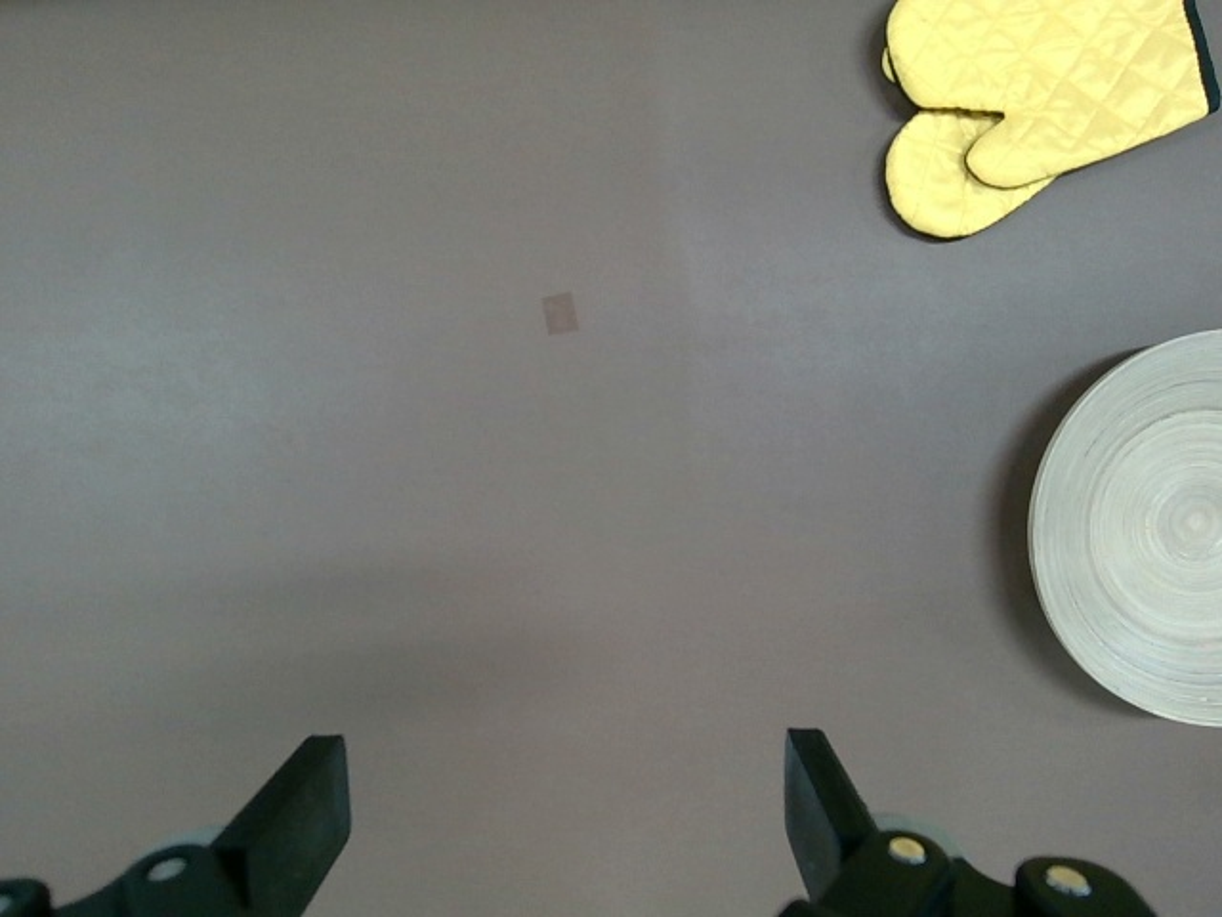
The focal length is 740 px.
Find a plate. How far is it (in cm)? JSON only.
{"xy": [1127, 497], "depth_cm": 56.6}
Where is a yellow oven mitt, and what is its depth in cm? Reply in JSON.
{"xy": [1083, 81], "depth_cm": 54.5}
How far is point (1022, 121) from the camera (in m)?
0.55
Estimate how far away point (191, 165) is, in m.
0.57
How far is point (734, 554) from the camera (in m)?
0.59
